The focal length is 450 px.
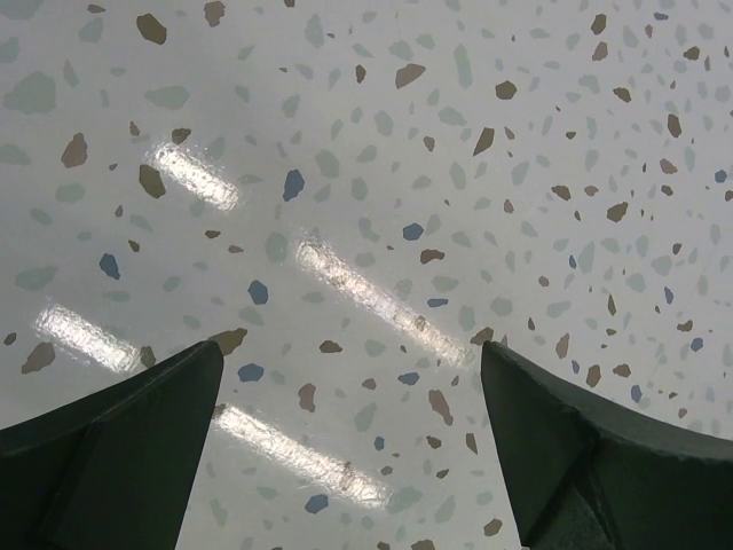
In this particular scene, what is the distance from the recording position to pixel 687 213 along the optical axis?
0.397 metres

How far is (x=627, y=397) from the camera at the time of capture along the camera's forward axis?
377 millimetres

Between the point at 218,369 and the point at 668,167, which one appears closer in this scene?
the point at 218,369

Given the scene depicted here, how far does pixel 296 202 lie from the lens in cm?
29.2

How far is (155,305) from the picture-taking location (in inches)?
10.51

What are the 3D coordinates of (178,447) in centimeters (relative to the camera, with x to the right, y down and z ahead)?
(-5.0, 4.3, 11.4)

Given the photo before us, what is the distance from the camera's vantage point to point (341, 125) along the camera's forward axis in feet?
0.988

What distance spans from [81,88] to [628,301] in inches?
16.68

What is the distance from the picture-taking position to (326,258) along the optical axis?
0.298 meters

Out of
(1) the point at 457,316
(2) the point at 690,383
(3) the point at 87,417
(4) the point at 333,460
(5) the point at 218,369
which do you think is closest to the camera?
(3) the point at 87,417

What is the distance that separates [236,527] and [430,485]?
13.4cm

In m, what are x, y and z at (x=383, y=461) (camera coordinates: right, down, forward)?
(0.006, 0.127, 0.311)

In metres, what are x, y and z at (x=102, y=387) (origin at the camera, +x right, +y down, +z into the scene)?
(-0.159, 0.064, 0.258)

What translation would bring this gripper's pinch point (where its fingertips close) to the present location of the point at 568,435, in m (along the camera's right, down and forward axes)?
(0.045, 0.005, -0.065)

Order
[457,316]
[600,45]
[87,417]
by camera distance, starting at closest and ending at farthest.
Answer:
[87,417] < [457,316] < [600,45]

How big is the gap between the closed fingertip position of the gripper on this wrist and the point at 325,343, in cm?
15.3

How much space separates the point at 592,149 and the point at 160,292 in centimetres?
34.3

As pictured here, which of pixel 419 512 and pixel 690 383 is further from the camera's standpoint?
pixel 690 383

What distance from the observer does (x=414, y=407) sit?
1.041 ft

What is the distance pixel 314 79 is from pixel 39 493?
0.282 meters

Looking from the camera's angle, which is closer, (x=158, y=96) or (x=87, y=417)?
(x=87, y=417)

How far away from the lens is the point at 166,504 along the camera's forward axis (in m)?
0.108

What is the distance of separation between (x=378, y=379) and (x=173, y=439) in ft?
0.680

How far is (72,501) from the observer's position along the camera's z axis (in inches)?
2.92

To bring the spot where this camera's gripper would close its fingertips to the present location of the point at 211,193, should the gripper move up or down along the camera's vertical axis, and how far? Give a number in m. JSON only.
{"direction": "up", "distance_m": 0.077}

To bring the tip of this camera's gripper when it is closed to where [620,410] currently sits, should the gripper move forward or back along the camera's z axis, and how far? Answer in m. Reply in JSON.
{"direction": "back", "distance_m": 0.060}

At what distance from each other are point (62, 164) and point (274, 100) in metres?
0.129
